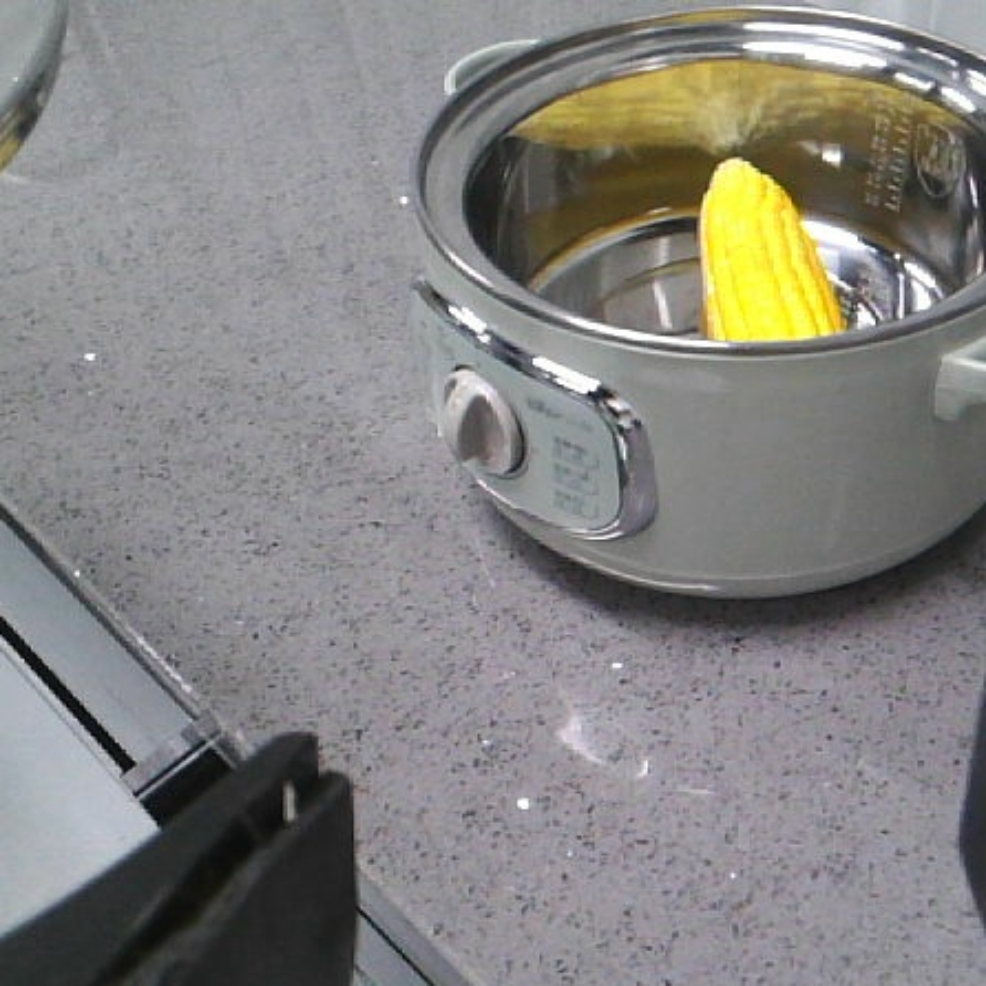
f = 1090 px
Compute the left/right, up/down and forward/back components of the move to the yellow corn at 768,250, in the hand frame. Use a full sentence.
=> The end effector reaches the yellow corn at 768,250 with its fingertips after moving 49 millimeters to the right, 14 millimeters up and 337 millimeters forward.
